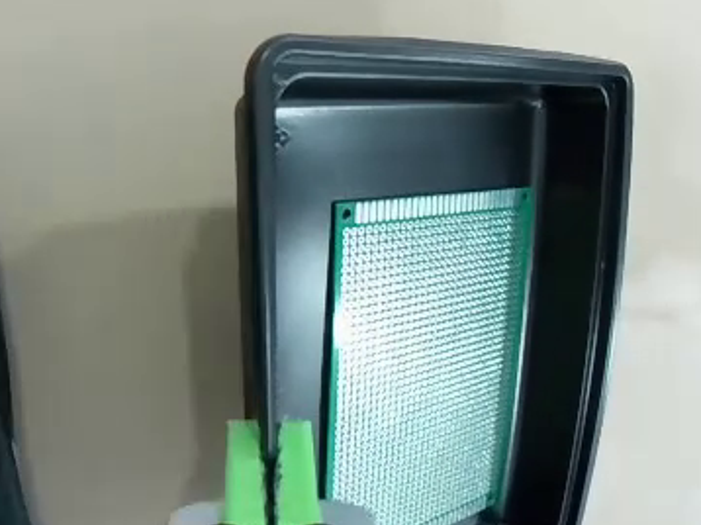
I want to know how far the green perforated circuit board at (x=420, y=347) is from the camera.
~19.5 centimetres.
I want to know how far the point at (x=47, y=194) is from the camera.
~17.8 centimetres.
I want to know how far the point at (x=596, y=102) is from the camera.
~19.1 centimetres.
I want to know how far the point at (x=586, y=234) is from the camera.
~20.2 centimetres.
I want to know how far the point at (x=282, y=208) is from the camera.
~16.0 centimetres.
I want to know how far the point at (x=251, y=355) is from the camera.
~13.2 centimetres.
